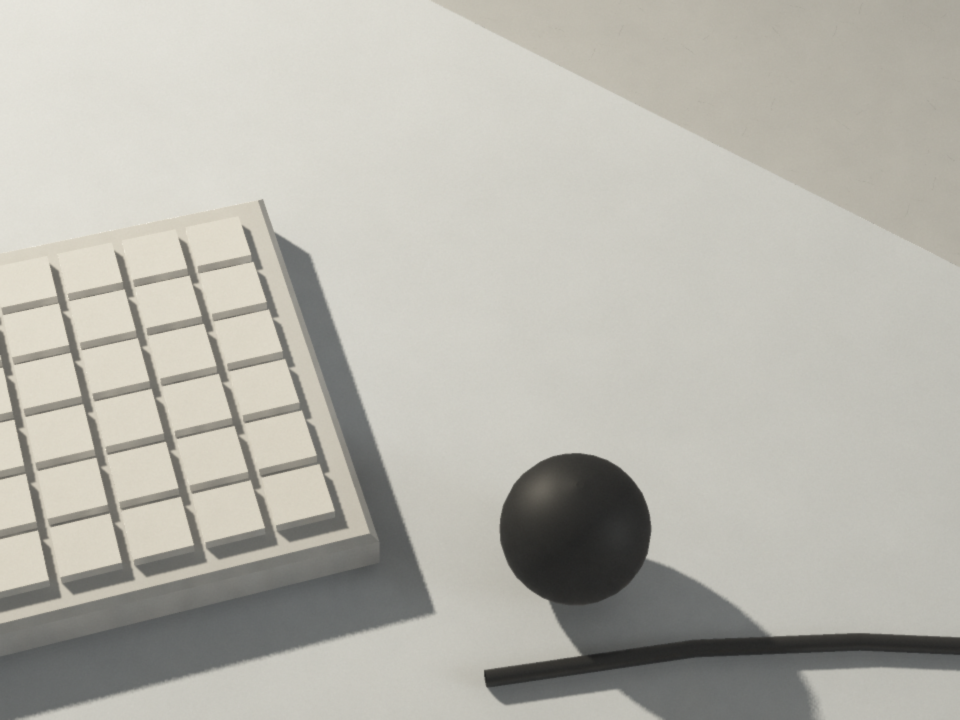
which of point (x=475, y=234) and point (x=226, y=500) does the camera see from farther away
=> point (x=475, y=234)
Which is nearest the camera out of the ball at (x=575, y=529) and point (x=855, y=135)?
=> the ball at (x=575, y=529)
Find which of point (x=902, y=219) and point (x=77, y=329) lies farther from the camera.
=> point (x=902, y=219)
From this vantage point, how far off is point (x=217, y=276)?
=> 23.2 in
Tell me how far into the scene point (x=273, y=266) sits, measured from the camera.
=> 23.5 in
